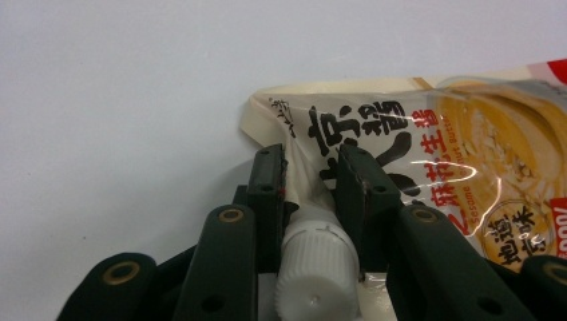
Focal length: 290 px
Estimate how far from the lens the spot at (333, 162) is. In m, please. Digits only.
0.092
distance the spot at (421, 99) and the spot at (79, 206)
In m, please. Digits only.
0.131
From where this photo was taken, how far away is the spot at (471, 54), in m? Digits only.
0.144
